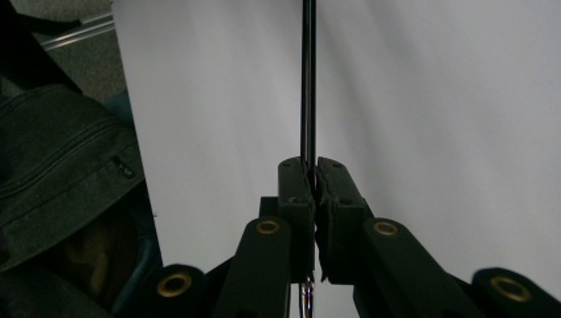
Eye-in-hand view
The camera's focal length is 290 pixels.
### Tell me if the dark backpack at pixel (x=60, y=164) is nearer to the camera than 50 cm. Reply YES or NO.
YES

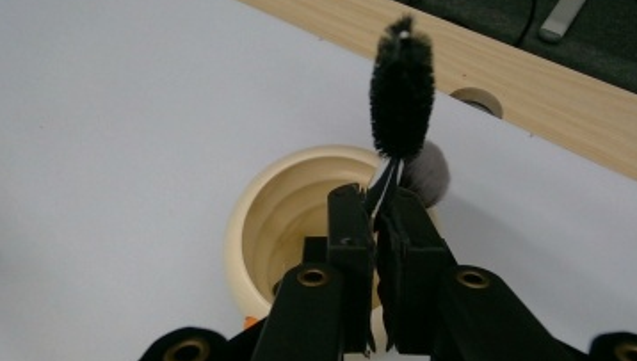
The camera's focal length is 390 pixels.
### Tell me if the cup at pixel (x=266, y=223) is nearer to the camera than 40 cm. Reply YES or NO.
YES

